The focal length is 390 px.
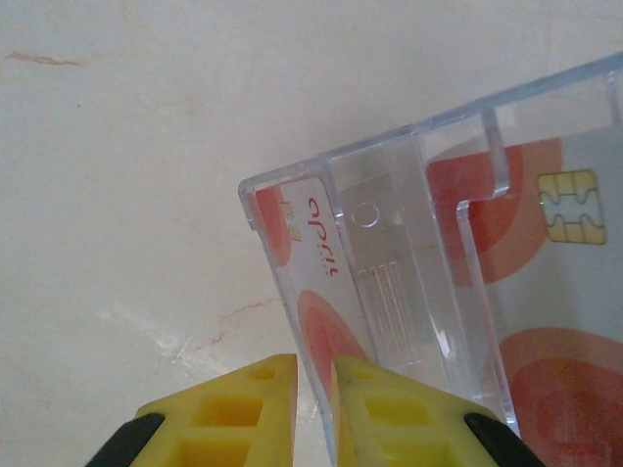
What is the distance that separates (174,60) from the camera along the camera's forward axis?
126 millimetres

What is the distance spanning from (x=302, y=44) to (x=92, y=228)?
0.099 m

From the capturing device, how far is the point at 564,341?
6.4cm

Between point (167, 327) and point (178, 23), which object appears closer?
point (178, 23)

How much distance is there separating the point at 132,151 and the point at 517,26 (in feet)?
0.427

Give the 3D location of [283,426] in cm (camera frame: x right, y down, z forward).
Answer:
(-0.5, 3.2, 6.3)

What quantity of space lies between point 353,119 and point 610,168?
8.4cm

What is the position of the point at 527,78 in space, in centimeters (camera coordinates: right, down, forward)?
(6.6, -4.8, 11.8)

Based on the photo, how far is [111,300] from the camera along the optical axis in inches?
5.75

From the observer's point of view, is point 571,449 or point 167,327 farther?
point 167,327

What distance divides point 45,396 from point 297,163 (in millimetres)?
143

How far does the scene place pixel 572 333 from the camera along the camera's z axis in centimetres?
6.2

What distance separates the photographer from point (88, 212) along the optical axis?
0.140 m

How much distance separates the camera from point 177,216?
0.449ft

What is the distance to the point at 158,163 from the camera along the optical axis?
0.133 m

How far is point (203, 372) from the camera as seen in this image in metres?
0.149

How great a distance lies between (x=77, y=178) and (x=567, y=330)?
151 mm

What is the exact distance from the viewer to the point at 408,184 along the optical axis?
11.6 cm

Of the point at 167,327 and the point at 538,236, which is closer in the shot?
the point at 538,236

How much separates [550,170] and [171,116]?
11.4 centimetres

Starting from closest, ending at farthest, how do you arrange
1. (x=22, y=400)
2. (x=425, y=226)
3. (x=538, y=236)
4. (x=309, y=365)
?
(x=538, y=236) < (x=425, y=226) < (x=309, y=365) < (x=22, y=400)

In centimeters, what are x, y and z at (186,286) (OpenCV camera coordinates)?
(-4.6, 2.0, 14.2)

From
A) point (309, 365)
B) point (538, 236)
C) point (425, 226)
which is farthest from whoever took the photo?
point (309, 365)
